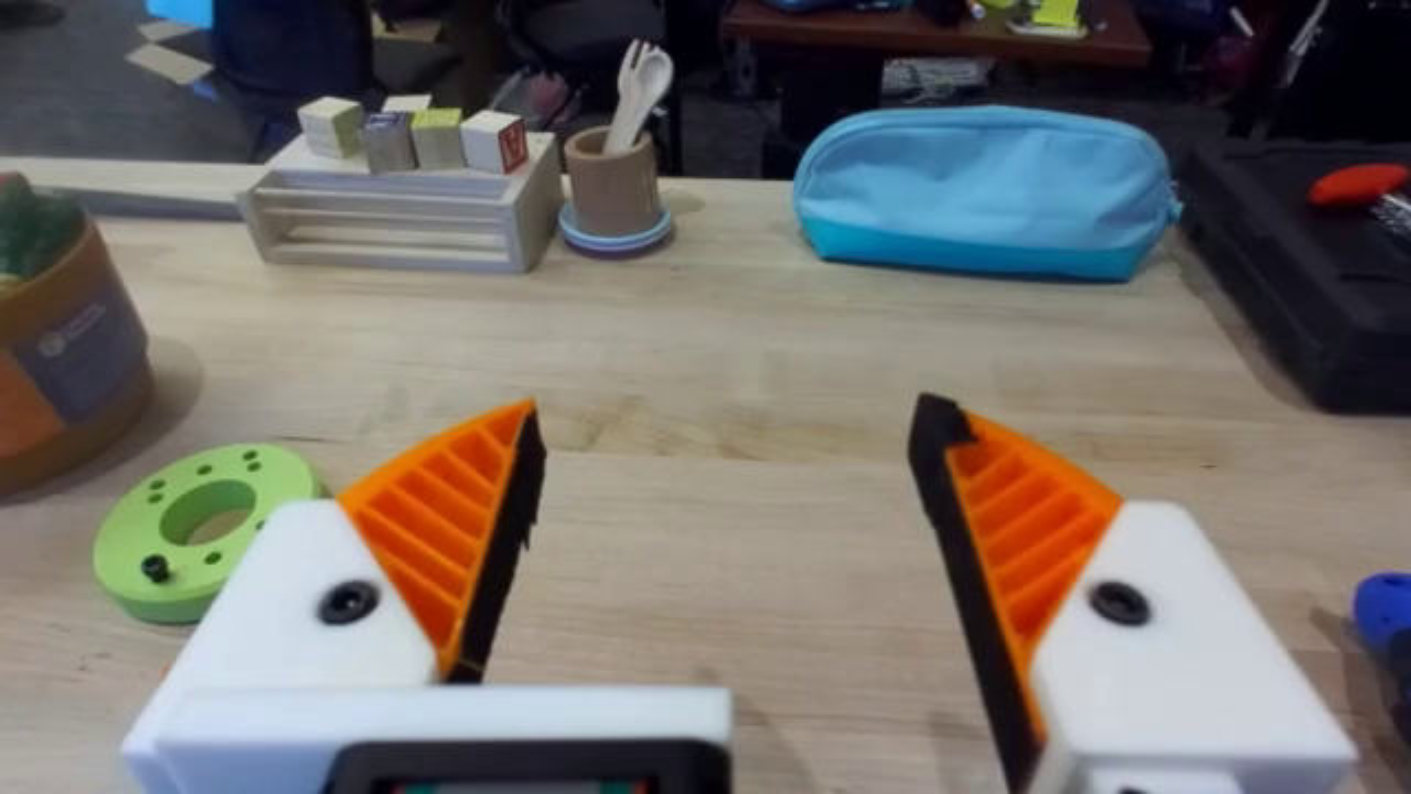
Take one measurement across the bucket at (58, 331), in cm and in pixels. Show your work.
Real size: about 12.2 cm
Opposite edges: (77, 215), (77, 466)
Size in pixels = 466 - 215 = 251 px
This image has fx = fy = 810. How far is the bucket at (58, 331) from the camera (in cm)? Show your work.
Distance from the camera = focal length * real size / size in pixels = 810 * 12.2 / 251 = 39.4 cm
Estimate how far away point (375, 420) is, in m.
0.423
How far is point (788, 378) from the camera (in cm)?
44.9
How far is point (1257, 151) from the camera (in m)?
0.527
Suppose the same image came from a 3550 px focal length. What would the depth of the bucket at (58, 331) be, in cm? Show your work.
Distance from the camera = focal length * real size / size in pixels = 3550 * 12.2 / 251 = 172.5 cm
